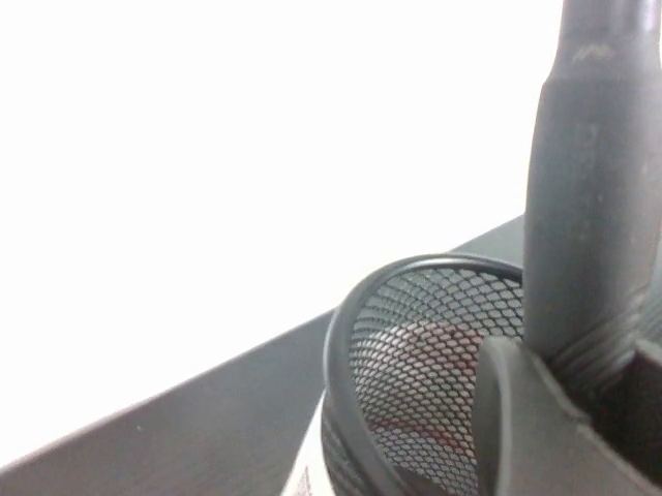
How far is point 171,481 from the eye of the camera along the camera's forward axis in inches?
8.11

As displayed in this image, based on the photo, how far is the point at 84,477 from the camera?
0.660 feet

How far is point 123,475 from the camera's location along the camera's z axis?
204mm

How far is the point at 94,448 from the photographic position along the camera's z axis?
209 mm
